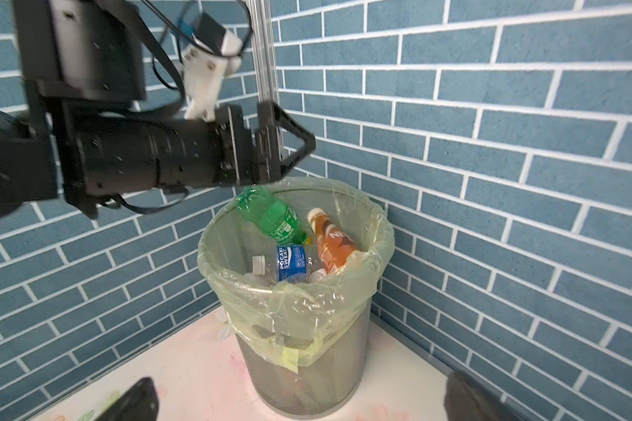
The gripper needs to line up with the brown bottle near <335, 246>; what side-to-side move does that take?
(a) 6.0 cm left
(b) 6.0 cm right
b
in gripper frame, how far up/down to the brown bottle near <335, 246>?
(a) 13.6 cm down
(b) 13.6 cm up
a
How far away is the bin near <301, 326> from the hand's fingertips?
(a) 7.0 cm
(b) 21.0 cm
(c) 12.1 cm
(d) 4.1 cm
b
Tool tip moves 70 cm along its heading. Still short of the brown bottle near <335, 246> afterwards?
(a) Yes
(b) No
b
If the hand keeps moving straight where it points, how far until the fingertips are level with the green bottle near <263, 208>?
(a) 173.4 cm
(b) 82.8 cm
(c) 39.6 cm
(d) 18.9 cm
c
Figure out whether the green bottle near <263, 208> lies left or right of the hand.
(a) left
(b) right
a
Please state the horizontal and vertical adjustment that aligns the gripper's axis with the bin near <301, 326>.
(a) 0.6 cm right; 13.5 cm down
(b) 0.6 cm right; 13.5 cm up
a
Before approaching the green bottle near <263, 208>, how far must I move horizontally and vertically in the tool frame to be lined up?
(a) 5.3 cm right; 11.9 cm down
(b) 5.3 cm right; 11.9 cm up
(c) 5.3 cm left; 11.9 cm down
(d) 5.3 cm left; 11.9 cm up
c
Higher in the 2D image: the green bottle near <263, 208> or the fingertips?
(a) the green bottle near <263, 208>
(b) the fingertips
a
